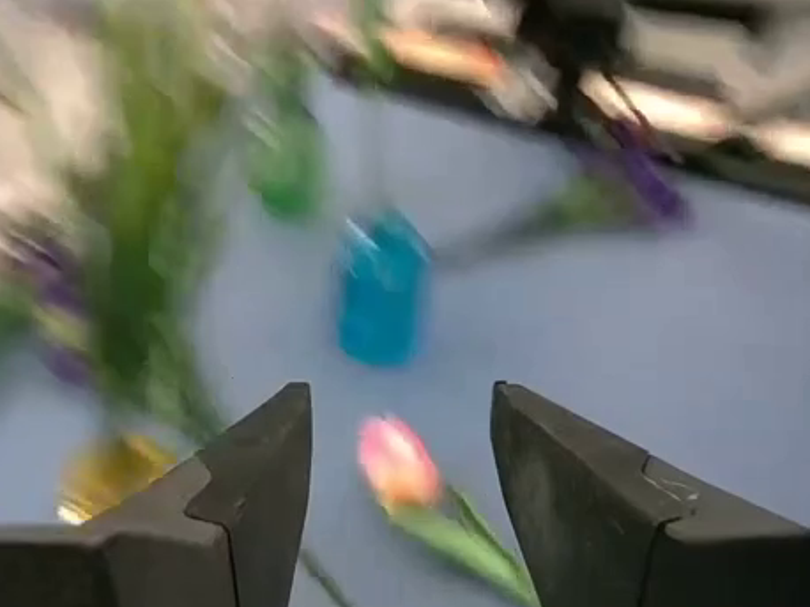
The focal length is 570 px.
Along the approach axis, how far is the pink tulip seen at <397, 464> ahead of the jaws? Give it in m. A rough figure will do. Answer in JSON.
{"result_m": 0.18}
